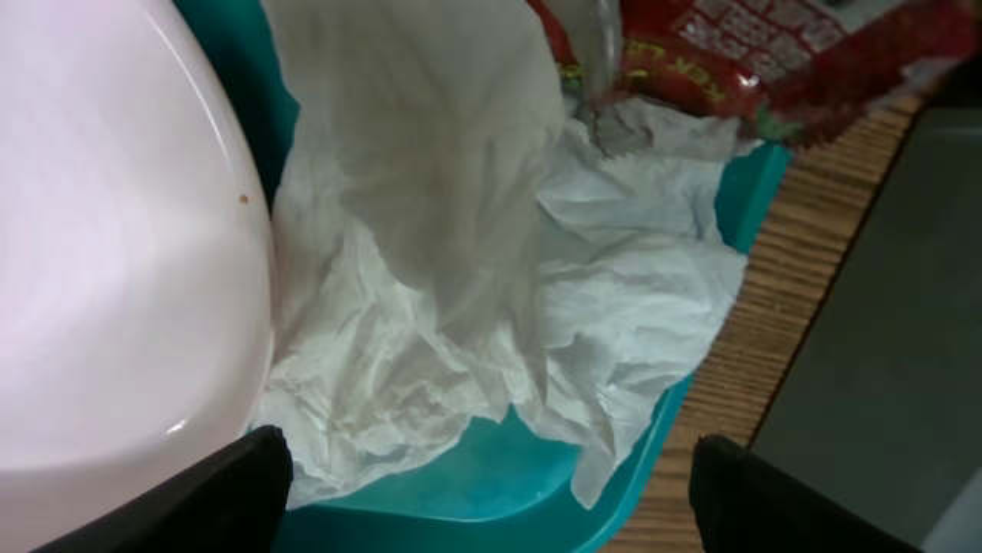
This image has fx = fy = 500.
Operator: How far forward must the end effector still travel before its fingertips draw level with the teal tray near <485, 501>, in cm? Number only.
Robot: 4.6
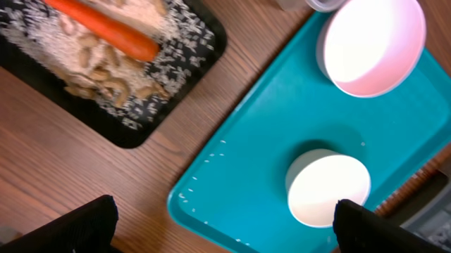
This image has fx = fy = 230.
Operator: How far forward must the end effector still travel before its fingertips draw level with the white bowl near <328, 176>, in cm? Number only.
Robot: 20.1
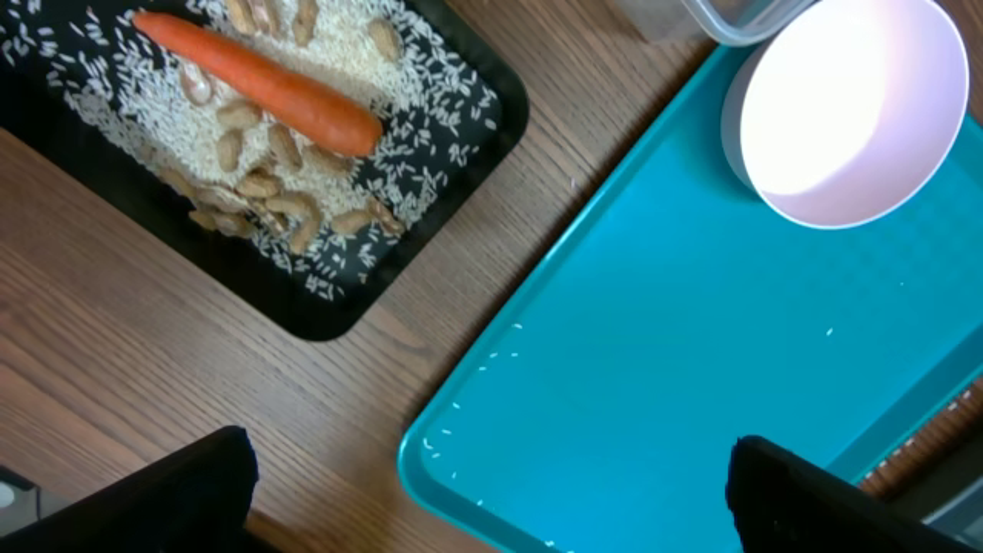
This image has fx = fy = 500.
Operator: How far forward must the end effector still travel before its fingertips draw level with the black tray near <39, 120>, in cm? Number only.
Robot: 19.8
